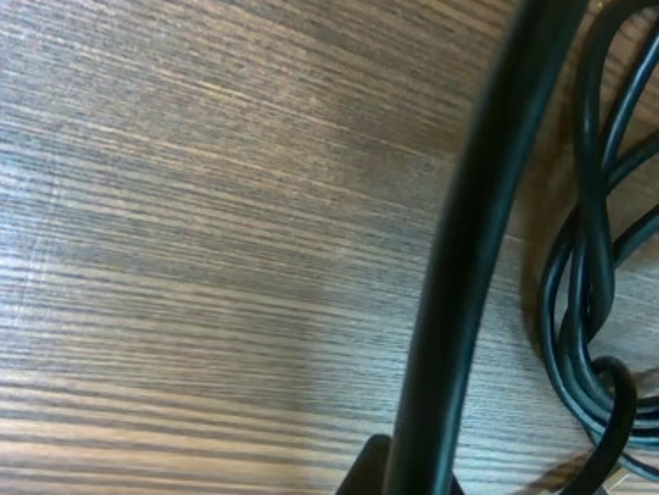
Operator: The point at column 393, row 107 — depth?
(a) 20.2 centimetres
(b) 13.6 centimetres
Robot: (b) 13.6 centimetres
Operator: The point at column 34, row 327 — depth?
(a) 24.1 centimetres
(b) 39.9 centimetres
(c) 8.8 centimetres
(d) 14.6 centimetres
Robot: (d) 14.6 centimetres
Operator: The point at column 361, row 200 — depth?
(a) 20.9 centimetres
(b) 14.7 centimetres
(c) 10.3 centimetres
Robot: (b) 14.7 centimetres
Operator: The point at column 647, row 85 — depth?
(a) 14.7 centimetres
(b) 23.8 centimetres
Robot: (a) 14.7 centimetres
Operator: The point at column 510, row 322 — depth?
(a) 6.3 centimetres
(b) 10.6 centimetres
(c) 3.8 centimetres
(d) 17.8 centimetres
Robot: (d) 17.8 centimetres
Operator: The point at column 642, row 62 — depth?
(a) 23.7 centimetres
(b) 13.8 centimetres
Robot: (b) 13.8 centimetres
